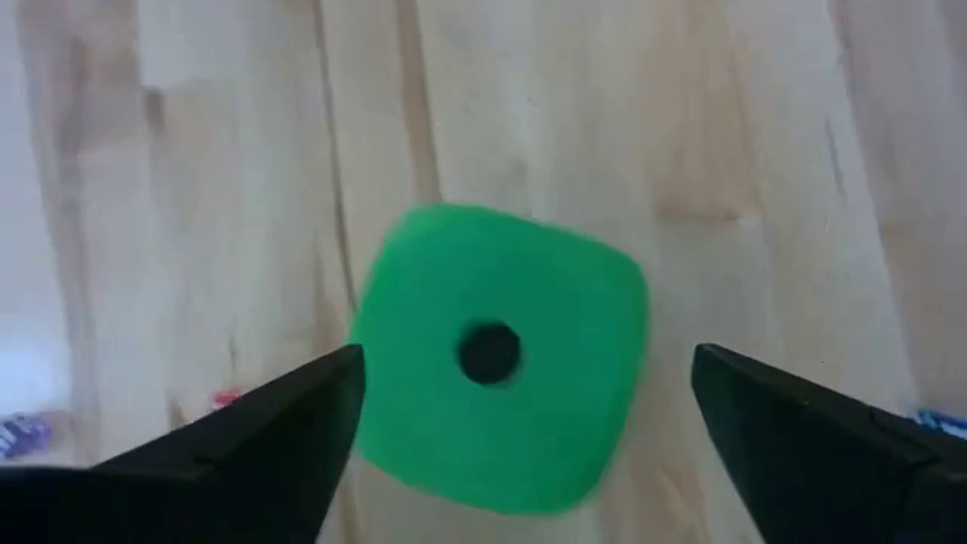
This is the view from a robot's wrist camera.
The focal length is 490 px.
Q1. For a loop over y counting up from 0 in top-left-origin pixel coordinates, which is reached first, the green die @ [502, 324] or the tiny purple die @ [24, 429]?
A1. the green die

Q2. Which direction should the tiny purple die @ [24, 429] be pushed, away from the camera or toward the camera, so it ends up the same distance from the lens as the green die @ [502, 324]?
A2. toward the camera

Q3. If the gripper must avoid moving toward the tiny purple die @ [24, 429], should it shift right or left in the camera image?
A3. right

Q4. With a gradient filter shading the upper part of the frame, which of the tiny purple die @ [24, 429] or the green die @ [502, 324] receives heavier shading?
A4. the green die

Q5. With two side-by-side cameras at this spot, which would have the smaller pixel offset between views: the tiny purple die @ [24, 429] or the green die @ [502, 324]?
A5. the tiny purple die

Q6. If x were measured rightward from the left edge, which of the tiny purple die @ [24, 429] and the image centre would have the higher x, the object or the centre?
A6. the centre

